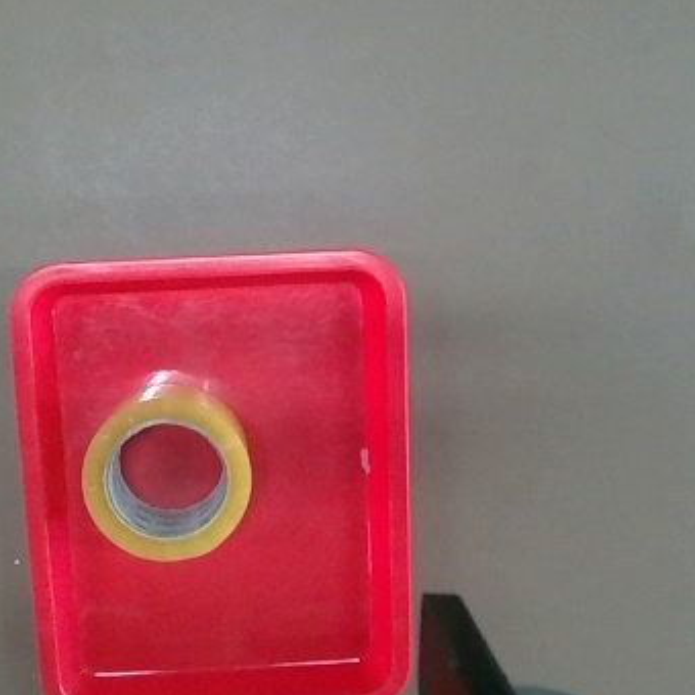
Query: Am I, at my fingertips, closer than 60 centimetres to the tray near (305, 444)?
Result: yes
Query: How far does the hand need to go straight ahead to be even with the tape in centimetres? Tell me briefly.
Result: Around 34.5 centimetres to go.
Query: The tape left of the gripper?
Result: yes
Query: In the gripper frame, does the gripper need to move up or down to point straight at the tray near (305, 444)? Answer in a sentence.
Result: You'd move down.
